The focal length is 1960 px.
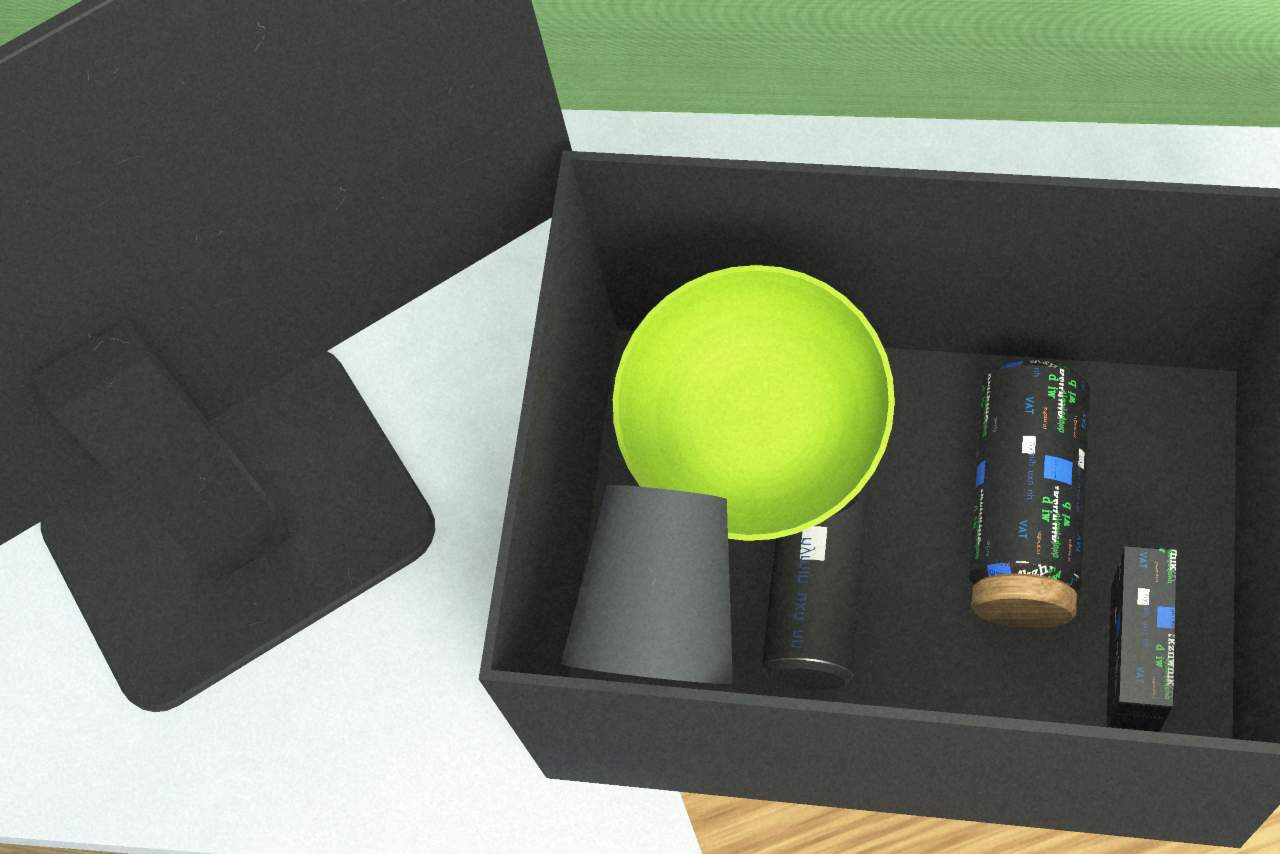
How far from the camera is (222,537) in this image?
1184 mm

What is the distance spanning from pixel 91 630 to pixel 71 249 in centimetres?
37.1

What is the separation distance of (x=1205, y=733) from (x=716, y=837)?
289mm

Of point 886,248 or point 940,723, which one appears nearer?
point 940,723

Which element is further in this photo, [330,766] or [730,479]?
[330,766]

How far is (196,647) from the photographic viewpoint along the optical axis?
3.976ft

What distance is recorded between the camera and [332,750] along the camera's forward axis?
1.187 metres

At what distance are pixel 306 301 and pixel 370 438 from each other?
0.194 m

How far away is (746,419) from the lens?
1.083m

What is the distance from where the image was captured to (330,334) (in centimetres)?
111.8

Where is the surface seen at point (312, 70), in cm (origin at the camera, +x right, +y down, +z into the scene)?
(-15.4, -16.7, 92.0)

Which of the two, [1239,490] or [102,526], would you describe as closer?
[1239,490]

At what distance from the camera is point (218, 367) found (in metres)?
1.081

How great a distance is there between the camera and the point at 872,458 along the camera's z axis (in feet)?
3.374

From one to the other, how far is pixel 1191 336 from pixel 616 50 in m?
0.590

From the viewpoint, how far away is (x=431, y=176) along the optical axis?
1.046m

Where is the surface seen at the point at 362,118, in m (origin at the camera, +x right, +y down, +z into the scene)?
(-0.138, -0.153, 0.971)
